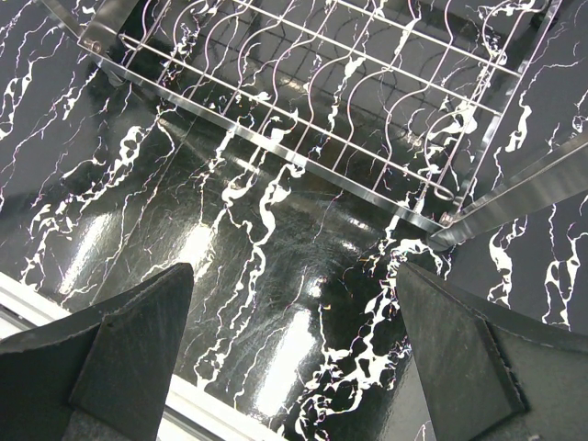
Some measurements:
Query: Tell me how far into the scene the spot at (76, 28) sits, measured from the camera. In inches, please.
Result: about 12.4 inches
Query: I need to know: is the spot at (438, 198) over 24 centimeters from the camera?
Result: yes
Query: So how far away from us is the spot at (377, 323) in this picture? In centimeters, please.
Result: about 33.1 centimeters
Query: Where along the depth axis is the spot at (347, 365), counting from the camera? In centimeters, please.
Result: about 32.7 centimeters
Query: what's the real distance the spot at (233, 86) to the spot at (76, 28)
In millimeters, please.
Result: about 148 millimeters
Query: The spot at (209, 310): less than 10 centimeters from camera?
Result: no
